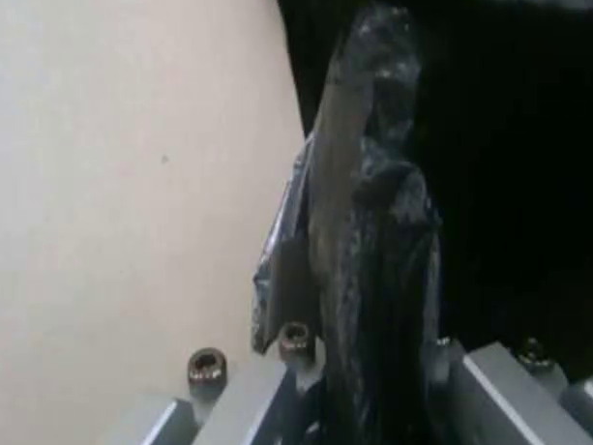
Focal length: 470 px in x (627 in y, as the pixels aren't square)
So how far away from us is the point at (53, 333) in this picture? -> 47.7 centimeters
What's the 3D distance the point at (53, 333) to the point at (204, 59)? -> 26.5 centimeters
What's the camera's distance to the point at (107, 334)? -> 49.1 centimeters
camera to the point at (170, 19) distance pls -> 36.6 centimeters
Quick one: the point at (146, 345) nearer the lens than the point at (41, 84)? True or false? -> False
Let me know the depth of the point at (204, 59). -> 38.5 centimeters
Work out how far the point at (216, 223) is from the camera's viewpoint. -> 45.7 centimeters
